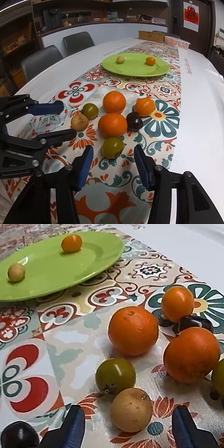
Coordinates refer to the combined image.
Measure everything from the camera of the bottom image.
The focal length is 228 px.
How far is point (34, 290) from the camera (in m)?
0.264
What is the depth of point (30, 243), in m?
0.437
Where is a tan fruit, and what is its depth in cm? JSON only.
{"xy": [132, 409], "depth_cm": 12.5}
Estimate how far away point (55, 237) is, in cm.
36.8
